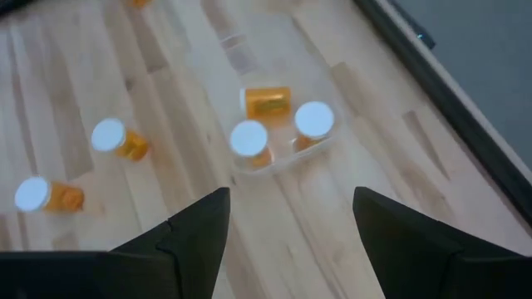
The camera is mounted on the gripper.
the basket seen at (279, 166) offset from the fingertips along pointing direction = 25 cm.
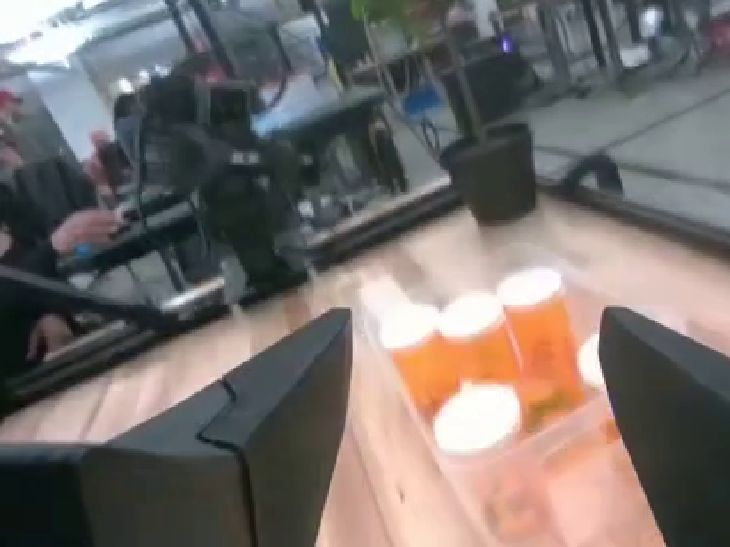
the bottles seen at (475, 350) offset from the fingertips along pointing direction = 23 cm.
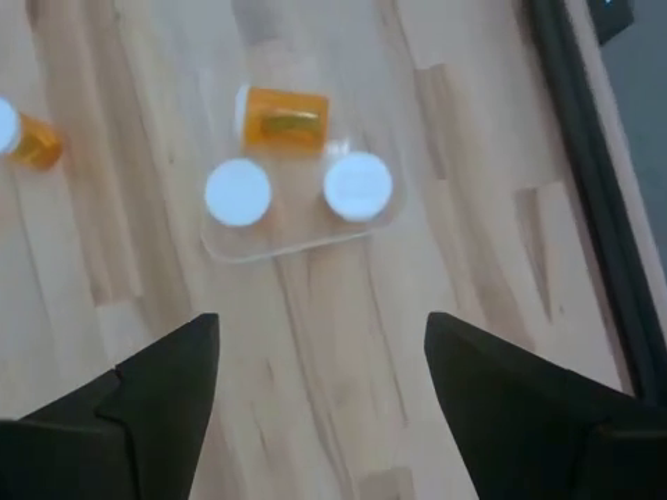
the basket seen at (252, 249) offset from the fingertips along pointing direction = 25 cm.
